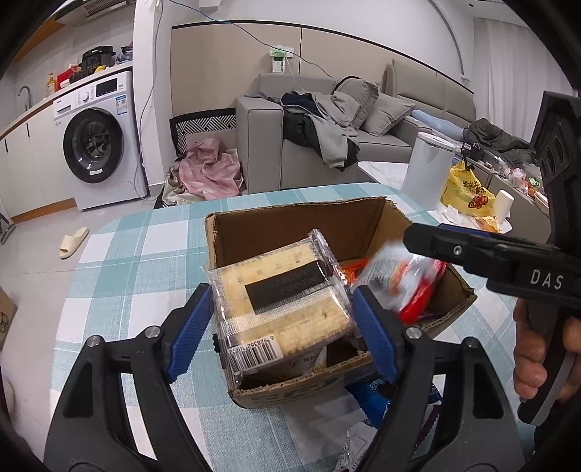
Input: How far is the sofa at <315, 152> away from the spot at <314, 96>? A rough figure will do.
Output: 63 centimetres.
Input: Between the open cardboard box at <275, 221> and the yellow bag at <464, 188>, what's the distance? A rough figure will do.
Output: 95 centimetres.
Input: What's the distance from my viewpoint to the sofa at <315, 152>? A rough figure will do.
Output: 142 centimetres.
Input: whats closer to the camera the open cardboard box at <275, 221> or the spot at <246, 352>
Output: The spot at <246, 352>.
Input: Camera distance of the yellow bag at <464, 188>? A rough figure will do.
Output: 73 centimetres.
